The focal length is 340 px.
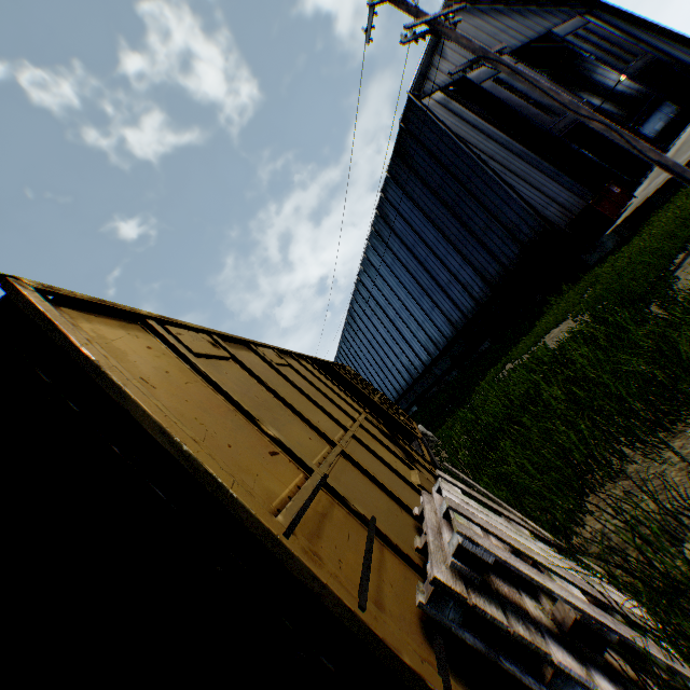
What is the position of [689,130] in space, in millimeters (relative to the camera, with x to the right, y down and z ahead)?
(16630, -10332, 16656)

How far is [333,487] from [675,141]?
26.6 m

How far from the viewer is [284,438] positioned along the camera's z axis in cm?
223

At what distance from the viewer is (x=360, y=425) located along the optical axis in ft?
15.2

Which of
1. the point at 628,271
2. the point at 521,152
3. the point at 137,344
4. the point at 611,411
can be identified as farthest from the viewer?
the point at 521,152

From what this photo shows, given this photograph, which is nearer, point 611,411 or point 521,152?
point 611,411

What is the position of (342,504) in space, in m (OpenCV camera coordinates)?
(-0.02, 0.96, 2.07)

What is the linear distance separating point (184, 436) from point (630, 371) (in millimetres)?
4484

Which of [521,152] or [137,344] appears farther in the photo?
[521,152]

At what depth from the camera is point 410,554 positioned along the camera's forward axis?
2.02m

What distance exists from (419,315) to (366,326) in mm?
8918

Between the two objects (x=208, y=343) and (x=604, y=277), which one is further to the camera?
(x=604, y=277)

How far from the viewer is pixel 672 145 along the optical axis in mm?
18078

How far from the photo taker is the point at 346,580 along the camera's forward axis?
4.72 feet

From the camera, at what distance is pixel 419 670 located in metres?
1.20

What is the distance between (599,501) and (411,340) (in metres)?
23.9

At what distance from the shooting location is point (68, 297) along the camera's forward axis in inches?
71.3

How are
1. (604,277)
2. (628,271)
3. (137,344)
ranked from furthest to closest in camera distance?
1. (604,277)
2. (628,271)
3. (137,344)

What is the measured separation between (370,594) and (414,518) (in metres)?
1.44

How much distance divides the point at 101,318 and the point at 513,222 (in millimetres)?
16608

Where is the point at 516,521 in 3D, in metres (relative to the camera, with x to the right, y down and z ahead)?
(1.32, 1.35, 2.64)

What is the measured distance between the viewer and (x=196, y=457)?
4.51ft

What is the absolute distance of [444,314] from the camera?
21.9m
